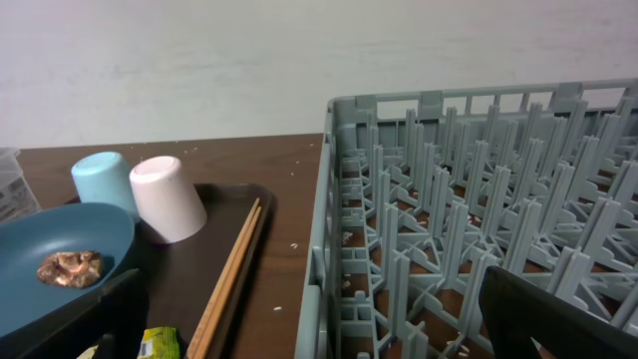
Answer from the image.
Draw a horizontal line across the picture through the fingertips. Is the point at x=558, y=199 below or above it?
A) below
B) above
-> B
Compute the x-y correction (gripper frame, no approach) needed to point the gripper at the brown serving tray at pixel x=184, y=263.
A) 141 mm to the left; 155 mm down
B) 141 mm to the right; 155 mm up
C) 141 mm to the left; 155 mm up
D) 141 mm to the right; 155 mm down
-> A
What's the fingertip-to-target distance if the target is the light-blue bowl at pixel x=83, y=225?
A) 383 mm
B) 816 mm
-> A
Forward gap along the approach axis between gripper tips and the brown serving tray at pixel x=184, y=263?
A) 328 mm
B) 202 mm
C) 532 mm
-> B
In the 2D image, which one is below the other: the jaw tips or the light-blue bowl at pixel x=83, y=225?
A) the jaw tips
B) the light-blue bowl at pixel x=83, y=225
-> A
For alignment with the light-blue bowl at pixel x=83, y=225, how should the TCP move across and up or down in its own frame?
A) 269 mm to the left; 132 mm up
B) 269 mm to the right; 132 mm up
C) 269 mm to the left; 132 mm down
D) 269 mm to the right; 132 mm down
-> C
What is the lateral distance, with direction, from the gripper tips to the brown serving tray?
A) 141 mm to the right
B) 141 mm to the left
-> B
